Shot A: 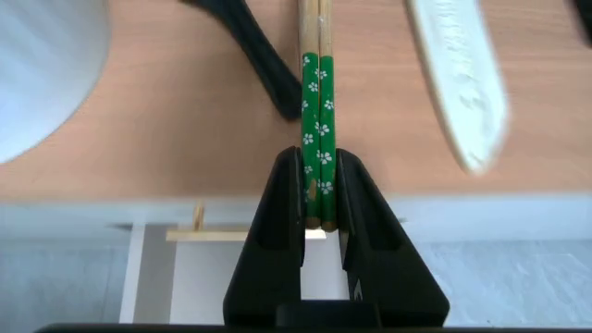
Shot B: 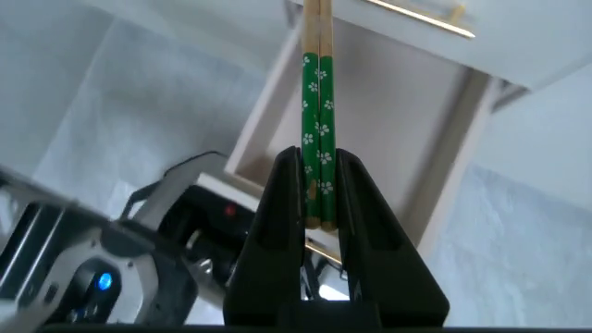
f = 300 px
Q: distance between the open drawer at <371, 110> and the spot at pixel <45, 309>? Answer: 62.0 cm
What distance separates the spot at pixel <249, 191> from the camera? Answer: 51.0 cm
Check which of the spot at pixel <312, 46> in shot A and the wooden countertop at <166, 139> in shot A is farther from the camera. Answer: the wooden countertop at <166, 139> in shot A
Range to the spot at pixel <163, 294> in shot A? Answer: 48.4 cm
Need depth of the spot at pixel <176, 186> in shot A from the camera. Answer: 19.9 cm
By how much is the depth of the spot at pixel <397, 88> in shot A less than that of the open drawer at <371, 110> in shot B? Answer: 41.9 cm
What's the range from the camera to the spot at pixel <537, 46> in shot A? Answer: 26.1 cm
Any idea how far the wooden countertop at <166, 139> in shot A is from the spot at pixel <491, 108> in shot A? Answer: 24.2 cm
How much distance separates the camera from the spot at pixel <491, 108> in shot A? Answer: 23.1 cm
